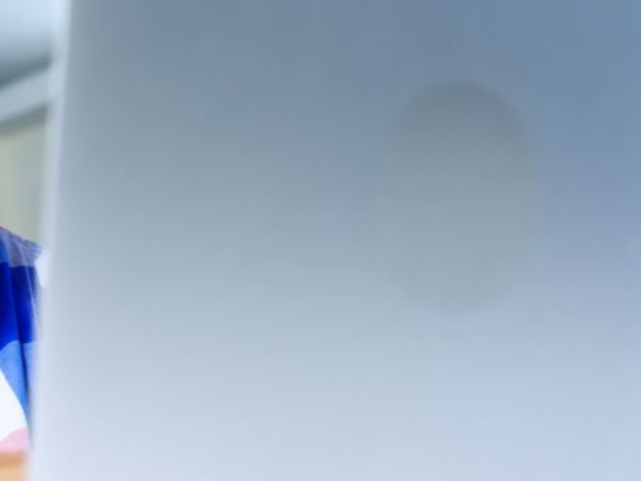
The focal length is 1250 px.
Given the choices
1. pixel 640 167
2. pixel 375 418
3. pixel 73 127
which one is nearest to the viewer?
pixel 73 127

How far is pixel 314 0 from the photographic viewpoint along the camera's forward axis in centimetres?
43

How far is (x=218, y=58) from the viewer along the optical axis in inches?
16.2

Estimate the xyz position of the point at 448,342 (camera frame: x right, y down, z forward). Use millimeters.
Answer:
(49, 39, 477)

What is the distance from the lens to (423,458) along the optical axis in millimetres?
477

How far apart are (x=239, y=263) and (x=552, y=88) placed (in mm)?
168

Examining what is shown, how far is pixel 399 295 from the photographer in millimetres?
461

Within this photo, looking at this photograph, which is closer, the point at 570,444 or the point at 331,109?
the point at 331,109

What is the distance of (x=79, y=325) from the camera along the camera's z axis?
1.26 ft

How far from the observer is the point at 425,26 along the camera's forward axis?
46 cm

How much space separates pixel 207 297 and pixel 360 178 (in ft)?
0.24

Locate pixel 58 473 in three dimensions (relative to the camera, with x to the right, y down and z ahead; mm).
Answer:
(-81, 71, 386)

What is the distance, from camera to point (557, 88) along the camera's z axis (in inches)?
20.1

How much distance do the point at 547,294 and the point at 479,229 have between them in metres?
0.05

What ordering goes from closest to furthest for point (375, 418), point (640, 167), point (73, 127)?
point (73, 127)
point (375, 418)
point (640, 167)

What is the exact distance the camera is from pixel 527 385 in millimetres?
506

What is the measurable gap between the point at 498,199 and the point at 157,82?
0.51 ft

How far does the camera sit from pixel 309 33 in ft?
1.42

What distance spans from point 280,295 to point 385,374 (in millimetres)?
58

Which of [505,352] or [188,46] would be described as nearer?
[188,46]

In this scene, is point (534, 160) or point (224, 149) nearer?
point (224, 149)

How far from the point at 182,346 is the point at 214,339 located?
12mm

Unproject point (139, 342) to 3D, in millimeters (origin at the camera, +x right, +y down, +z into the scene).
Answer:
(-57, 32, 397)
